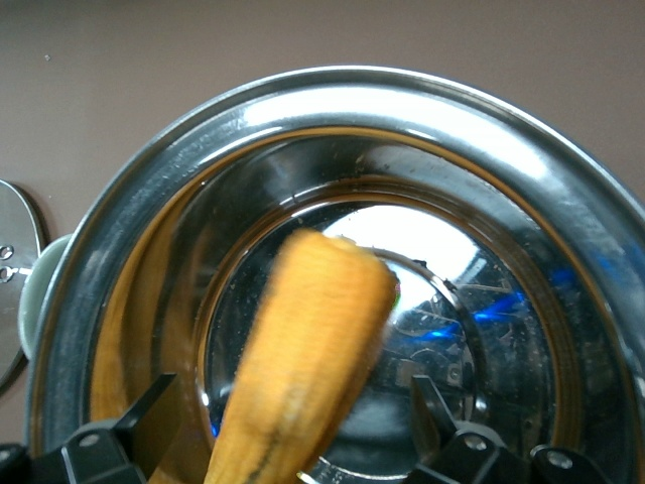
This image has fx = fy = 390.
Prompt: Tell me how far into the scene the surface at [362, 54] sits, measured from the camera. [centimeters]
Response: 29.6 centimeters.

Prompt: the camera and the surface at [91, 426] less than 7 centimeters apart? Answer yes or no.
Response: No

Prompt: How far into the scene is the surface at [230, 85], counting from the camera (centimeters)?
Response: Estimated at 33.5 centimeters.

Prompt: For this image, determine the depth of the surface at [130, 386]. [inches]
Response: 7.4 inches from the camera.

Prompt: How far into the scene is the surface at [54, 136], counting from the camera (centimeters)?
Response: The surface at [54, 136] sits about 40.4 centimeters away.

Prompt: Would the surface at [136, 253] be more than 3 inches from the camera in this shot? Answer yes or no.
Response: Yes

